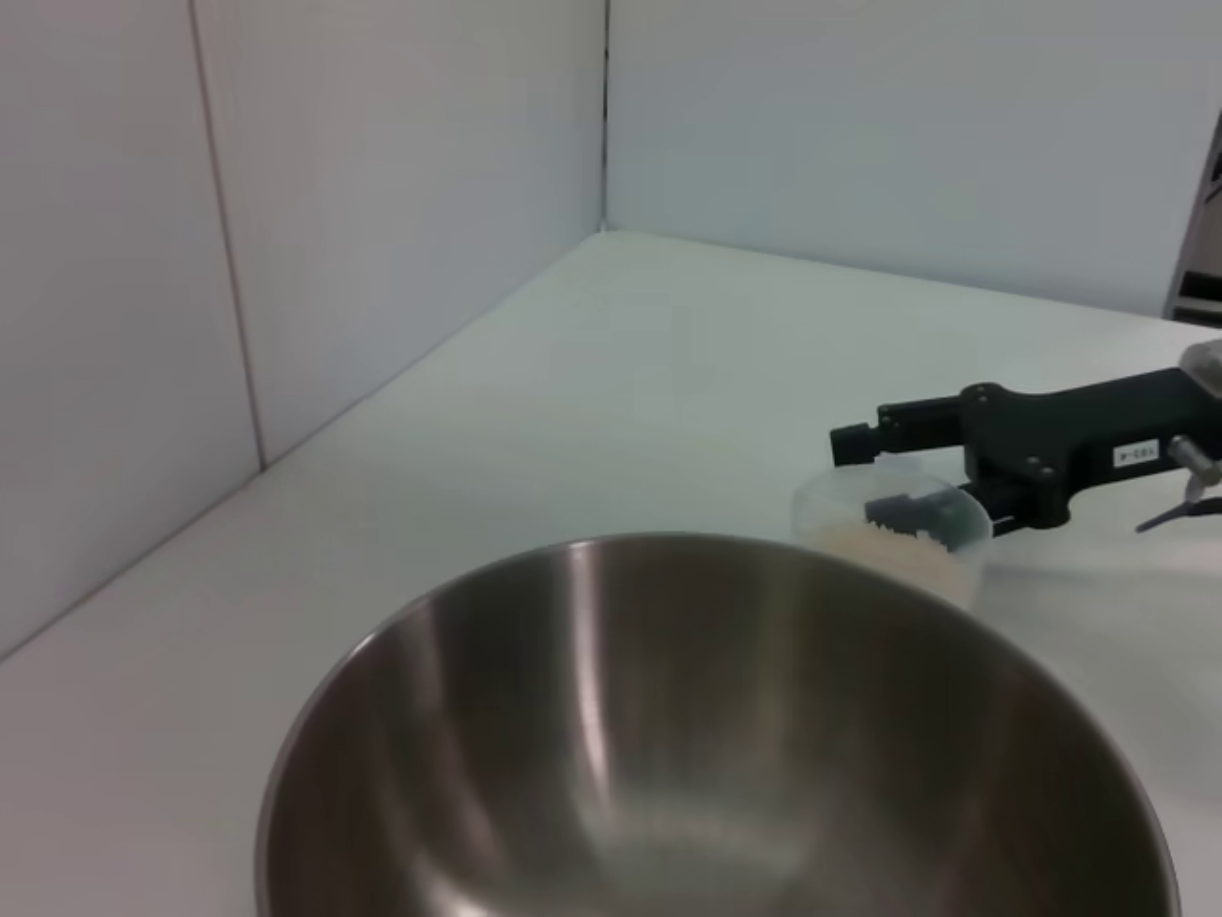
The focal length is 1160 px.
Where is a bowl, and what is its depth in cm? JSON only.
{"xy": [728, 744], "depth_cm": 39.6}
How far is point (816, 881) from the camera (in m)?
0.370
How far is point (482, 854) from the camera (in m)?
0.367
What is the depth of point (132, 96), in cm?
45.0
